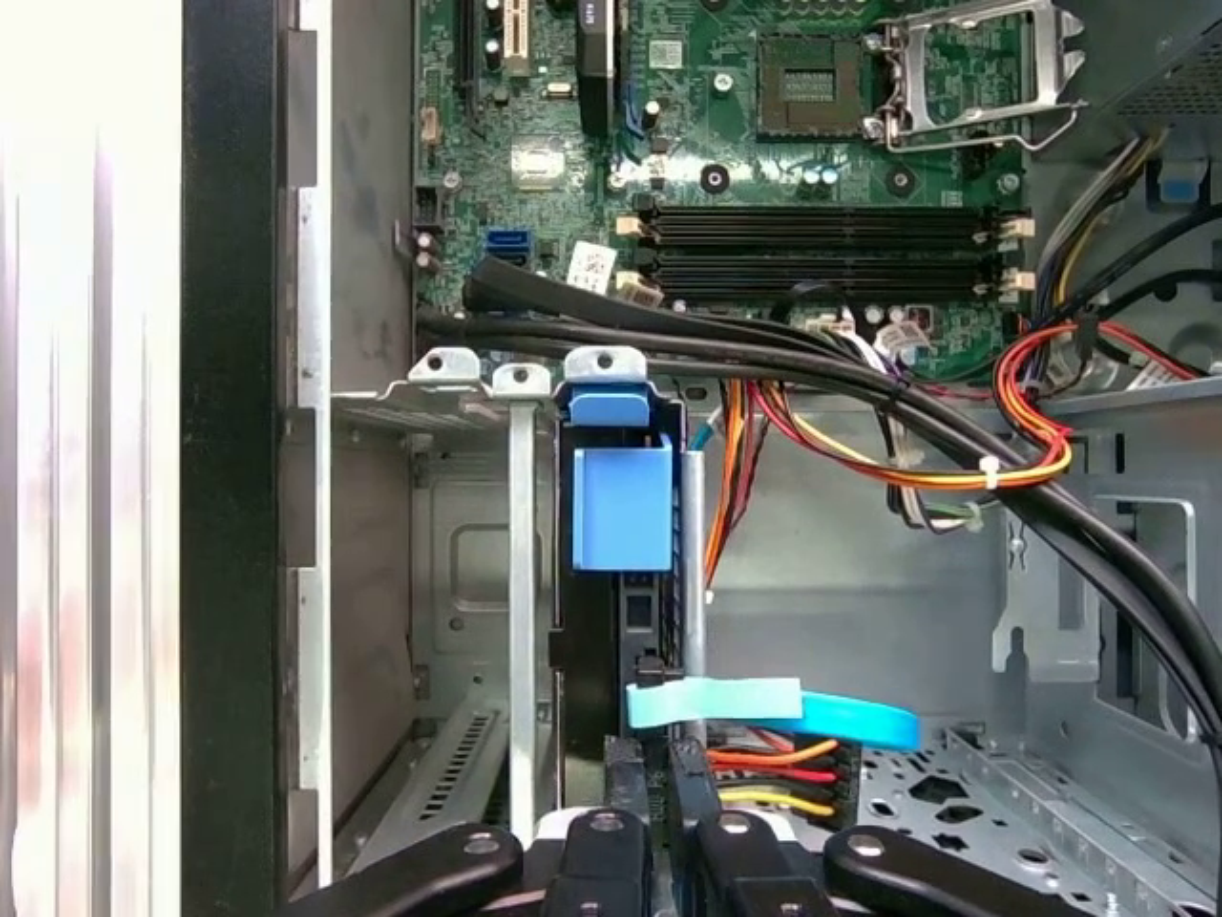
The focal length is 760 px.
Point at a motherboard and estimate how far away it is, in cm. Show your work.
Location: (669, 153)
Opposite edges: (415, 177), (1024, 191)
Apparent size = sqrt((1024 - 415)^2 + (191 - 177)^2) = 609 px
Real size ≈ 24.5 cm
Depth = focal length * real size / apparent size = 760 * 24.5 / 609 = 30.6 cm
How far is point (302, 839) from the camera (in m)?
0.150
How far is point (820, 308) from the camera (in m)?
0.290
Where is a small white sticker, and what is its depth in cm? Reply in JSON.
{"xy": [592, 266], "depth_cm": 23.3}
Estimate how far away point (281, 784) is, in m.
0.146
